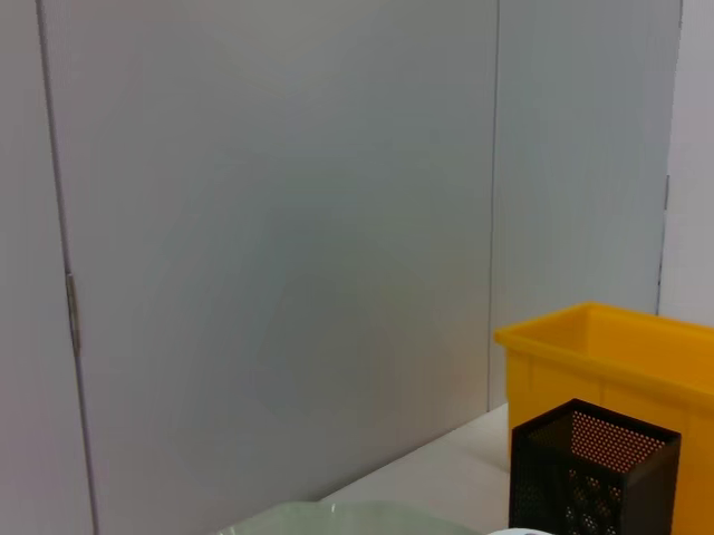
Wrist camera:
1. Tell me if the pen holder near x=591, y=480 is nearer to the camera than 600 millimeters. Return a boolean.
True
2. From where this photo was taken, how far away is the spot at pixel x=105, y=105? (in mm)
~380 millimeters
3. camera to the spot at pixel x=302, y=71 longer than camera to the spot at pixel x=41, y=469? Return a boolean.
True
